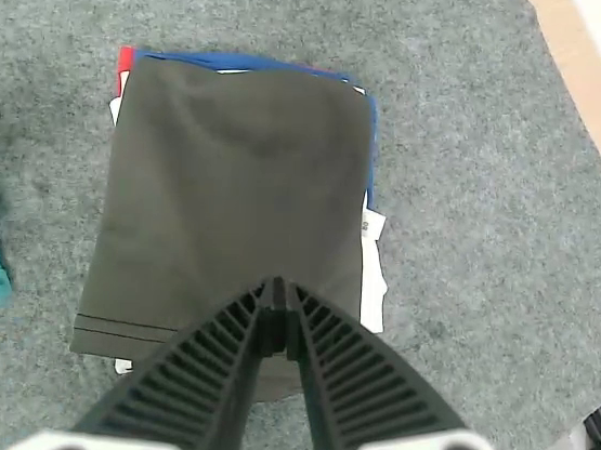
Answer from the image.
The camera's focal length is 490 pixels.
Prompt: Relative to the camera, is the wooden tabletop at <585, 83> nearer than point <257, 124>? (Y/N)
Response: N

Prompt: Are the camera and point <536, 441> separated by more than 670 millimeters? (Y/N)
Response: N

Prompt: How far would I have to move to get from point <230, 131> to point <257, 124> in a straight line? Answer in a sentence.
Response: It comes to 15 millimeters.

